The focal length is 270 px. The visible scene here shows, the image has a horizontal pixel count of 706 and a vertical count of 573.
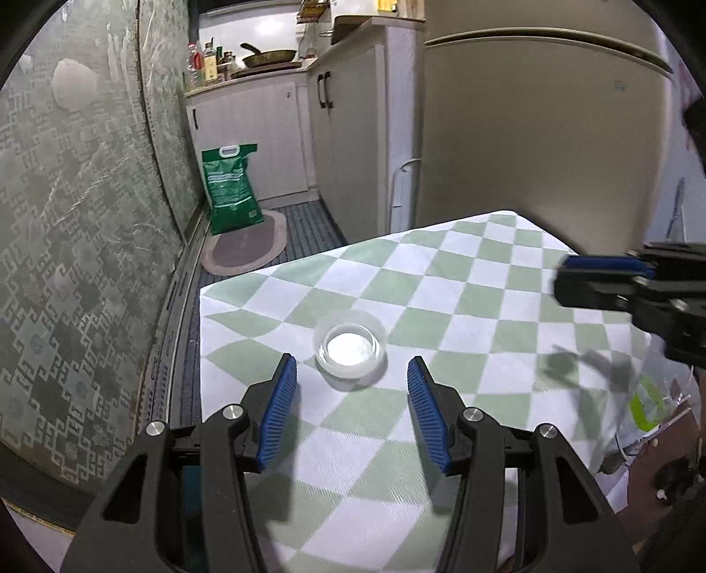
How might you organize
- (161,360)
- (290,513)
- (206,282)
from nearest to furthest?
(290,513) < (161,360) < (206,282)

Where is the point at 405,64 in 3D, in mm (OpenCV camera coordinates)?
(103, -427, 365)

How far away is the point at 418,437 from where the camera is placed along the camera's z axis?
0.339ft

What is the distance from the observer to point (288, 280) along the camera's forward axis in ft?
0.593

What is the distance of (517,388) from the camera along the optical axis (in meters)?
0.112

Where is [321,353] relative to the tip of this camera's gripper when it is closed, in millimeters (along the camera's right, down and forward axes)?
(-16, -1, 16)

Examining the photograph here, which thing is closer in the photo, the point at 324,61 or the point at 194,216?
the point at 324,61

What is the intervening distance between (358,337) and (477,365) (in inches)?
2.74

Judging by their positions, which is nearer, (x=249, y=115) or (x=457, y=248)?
(x=457, y=248)

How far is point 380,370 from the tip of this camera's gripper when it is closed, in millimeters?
19

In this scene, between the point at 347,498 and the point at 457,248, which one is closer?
the point at 347,498

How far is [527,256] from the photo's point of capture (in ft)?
0.642

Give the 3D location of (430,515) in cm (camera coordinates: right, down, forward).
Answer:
(2.9, 8.2, 7.1)

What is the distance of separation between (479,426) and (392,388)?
0.064 metres

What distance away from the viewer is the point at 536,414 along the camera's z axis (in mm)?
97

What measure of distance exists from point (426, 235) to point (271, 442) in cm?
19.0

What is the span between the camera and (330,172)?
98.1 cm

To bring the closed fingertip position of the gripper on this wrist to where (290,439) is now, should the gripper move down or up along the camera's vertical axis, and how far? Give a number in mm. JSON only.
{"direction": "down", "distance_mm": 30}

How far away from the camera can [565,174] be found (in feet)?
0.621

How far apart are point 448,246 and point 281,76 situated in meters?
1.273

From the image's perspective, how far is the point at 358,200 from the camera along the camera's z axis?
71.2 centimetres

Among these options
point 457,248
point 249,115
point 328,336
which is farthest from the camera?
point 249,115

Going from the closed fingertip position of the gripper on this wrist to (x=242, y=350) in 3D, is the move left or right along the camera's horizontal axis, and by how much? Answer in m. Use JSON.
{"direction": "left", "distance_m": 0.054}

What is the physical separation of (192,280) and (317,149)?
2.591 feet

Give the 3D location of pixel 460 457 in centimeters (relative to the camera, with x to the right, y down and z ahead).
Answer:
(3.1, 4.7, 6.1)

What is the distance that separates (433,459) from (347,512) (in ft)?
0.132

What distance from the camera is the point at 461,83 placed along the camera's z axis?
280 millimetres
